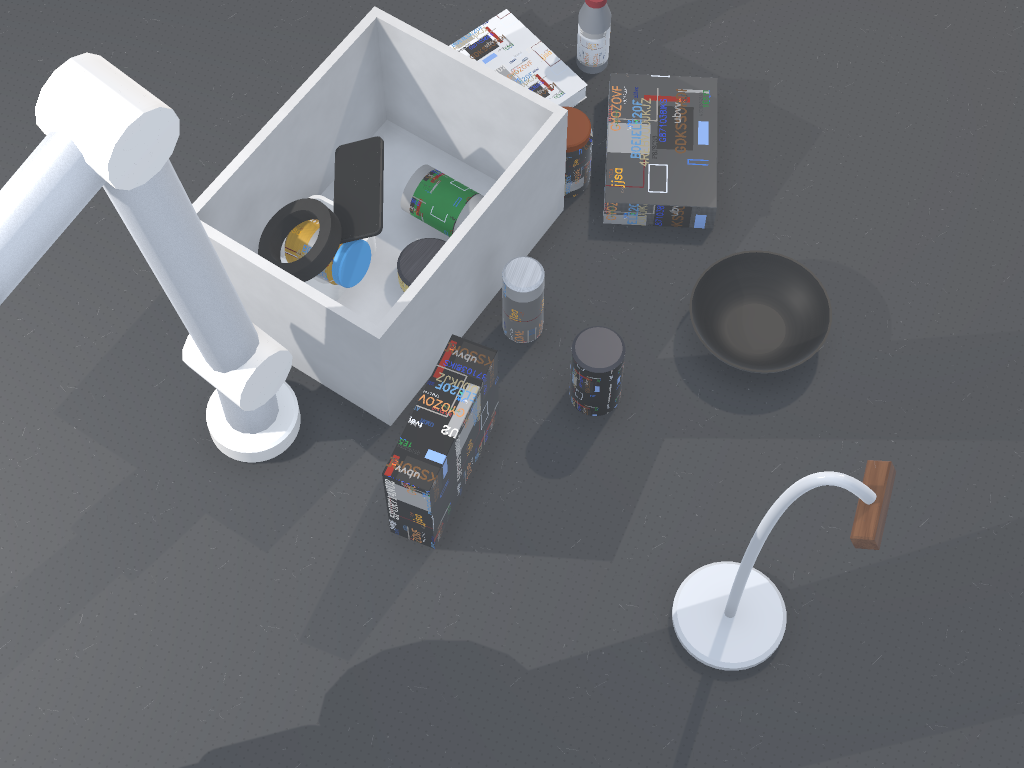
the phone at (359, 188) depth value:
2.26 meters.
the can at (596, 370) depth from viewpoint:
2.17 meters.
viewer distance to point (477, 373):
2.12 meters.
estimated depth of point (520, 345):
2.33 meters.
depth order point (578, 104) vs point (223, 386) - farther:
Point (578, 104).
